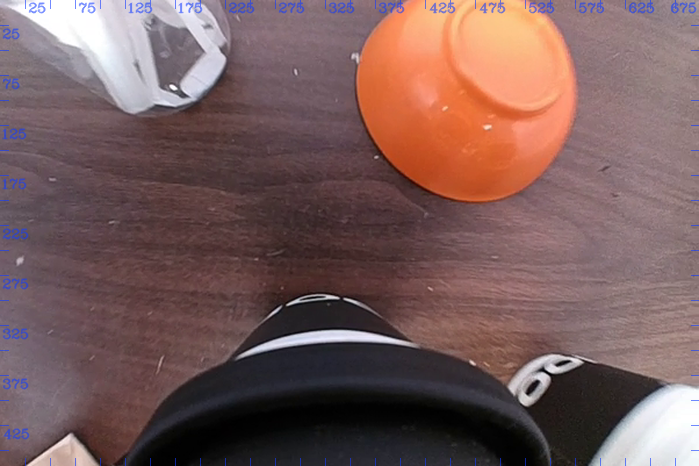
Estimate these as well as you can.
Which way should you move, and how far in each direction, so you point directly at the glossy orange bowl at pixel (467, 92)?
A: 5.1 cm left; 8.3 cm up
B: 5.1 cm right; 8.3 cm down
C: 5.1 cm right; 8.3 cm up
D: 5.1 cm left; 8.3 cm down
C
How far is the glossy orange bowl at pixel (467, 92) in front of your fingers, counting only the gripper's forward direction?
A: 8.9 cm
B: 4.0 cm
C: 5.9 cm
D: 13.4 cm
A
